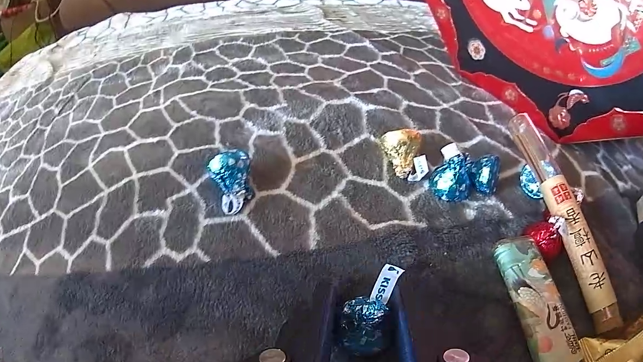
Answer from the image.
I'm trying to figure out if the blue foil chocolate at (x=365, y=329) or the gold wrapper at (x=402, y=144) is closer to the camera. Which?
=> The blue foil chocolate
Do you know how wide the blue foil chocolate at (x=365, y=329) is?
=> Approximately 0.016 metres
